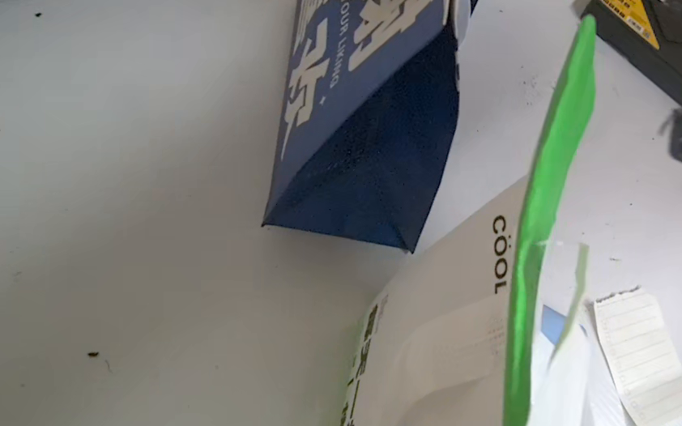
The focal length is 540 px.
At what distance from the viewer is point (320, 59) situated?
13.12 inches

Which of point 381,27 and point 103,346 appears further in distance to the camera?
point 103,346

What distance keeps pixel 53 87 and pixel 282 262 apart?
0.170 metres

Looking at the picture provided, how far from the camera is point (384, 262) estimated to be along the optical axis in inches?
15.16

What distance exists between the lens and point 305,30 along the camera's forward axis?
375 mm

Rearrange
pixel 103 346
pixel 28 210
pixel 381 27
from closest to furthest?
pixel 381 27, pixel 103 346, pixel 28 210

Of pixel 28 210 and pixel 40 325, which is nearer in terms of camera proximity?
pixel 40 325

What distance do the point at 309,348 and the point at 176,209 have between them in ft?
0.377

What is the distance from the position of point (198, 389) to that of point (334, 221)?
0.120 metres

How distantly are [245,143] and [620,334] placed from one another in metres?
0.306

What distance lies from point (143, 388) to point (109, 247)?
8.0 cm

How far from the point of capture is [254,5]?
46.4 cm

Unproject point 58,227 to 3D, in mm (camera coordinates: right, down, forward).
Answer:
(-149, 9, 369)

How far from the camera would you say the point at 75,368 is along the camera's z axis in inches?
13.28

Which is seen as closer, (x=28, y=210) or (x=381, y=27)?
(x=381, y=27)

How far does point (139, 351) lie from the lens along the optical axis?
1.129 feet

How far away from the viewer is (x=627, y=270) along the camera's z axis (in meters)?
0.409

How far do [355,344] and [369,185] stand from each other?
9.6 cm

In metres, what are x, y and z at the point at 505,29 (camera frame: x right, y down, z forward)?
(0.157, -0.165, 0.505)

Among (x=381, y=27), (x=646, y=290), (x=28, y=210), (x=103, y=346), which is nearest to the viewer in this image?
(x=381, y=27)

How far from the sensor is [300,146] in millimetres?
324

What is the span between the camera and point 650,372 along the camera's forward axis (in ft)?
1.221

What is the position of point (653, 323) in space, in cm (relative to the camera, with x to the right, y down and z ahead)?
(25.1, 8.6, 39.1)
